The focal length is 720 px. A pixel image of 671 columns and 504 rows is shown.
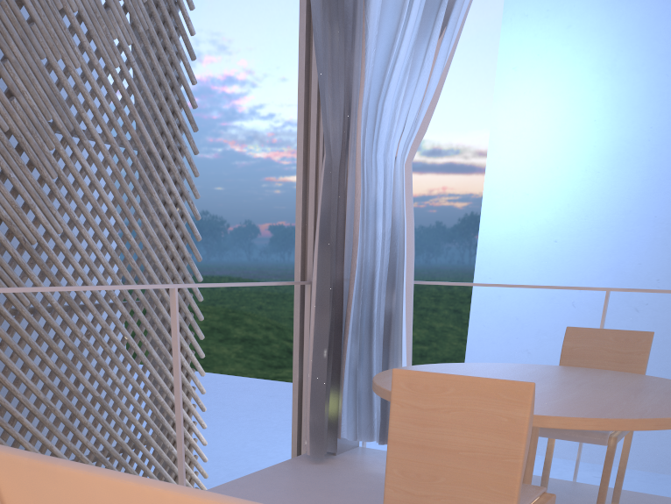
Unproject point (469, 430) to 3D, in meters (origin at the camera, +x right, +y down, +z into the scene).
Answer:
(0.18, 0.22, 0.95)

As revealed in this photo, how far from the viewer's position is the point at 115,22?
4078 mm

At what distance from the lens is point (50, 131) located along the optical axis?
11.9 feet

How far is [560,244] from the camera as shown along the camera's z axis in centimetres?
806

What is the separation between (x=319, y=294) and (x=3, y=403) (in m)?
1.90

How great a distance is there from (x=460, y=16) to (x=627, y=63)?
6.37m

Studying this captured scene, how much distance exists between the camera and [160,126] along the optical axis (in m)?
4.40

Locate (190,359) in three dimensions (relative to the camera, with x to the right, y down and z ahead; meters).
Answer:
(-0.90, 0.62, 4.64)

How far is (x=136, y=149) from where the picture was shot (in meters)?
4.40

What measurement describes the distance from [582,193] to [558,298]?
0.96 metres

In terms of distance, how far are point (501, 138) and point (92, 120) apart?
528 centimetres

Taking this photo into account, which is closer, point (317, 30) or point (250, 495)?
point (250, 495)

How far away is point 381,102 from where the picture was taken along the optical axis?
2.12 meters

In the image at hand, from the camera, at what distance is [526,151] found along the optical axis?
8301mm

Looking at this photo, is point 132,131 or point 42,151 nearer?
point 42,151

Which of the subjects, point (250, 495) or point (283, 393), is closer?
point (250, 495)

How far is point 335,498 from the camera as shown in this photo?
67.3 inches

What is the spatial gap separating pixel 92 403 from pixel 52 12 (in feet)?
5.47

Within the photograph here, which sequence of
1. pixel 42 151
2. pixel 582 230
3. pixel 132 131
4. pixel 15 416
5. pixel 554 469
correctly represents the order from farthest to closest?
1. pixel 582 230
2. pixel 554 469
3. pixel 132 131
4. pixel 42 151
5. pixel 15 416

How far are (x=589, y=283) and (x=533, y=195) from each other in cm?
105

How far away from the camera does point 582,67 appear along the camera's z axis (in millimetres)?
8092

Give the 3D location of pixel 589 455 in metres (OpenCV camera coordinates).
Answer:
(2.74, 2.03, 7.72)

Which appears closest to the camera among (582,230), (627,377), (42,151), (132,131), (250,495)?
(627,377)
